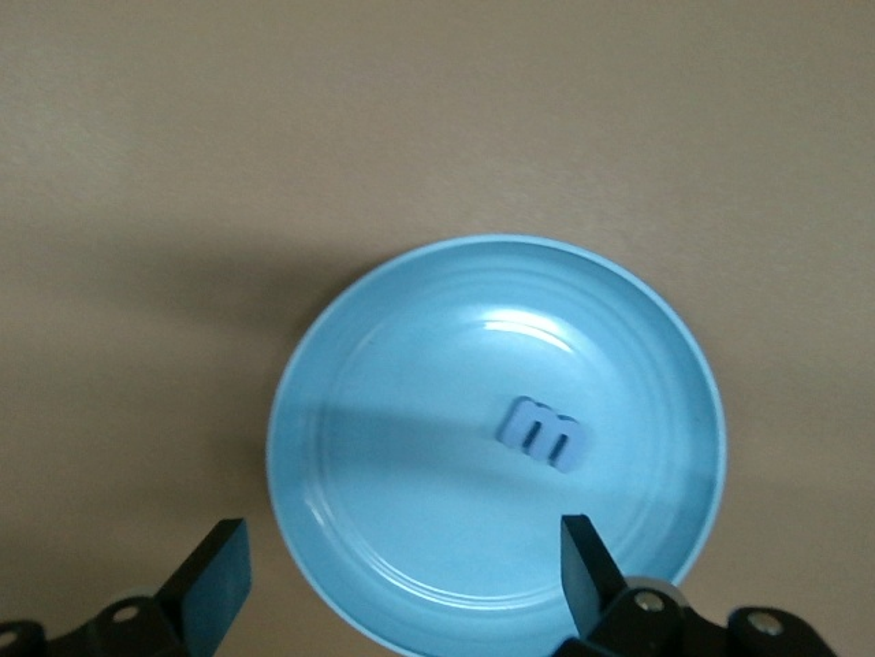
- Say how far the tool tip is from the light blue plate at pixel 356,411. Answer in centimetres.
= 8
